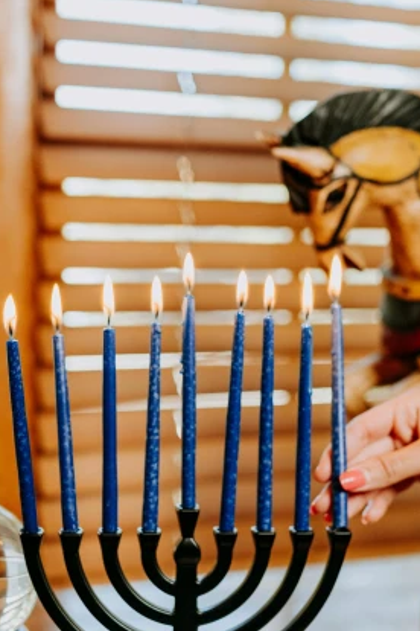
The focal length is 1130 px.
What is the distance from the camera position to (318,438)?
5.41 ft

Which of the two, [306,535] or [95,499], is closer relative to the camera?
[306,535]

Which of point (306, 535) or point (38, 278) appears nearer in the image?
point (306, 535)

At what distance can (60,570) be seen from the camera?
1514mm

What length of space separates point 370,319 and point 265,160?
29 cm

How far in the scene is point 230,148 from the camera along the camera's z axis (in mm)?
1595

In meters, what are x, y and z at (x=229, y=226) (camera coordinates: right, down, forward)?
(0.03, -0.12, 1.59)

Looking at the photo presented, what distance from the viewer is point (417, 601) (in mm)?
1389

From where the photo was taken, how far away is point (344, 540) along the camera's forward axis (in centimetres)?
90

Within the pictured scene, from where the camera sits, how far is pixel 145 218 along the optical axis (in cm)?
154

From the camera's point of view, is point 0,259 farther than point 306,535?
Yes

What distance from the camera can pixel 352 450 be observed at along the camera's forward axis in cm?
111

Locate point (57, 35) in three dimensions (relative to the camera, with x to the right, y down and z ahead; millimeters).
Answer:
(-197, -360, 1473)

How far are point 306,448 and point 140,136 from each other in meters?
0.75

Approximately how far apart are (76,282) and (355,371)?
1.40 ft

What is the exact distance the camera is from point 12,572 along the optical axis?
0.99 meters

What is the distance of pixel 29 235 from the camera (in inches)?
58.3

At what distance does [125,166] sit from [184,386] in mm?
713

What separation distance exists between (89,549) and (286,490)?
0.99ft

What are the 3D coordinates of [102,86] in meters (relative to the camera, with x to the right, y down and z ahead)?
(-0.14, -0.30, 1.50)

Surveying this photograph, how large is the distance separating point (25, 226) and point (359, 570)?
25.3 inches
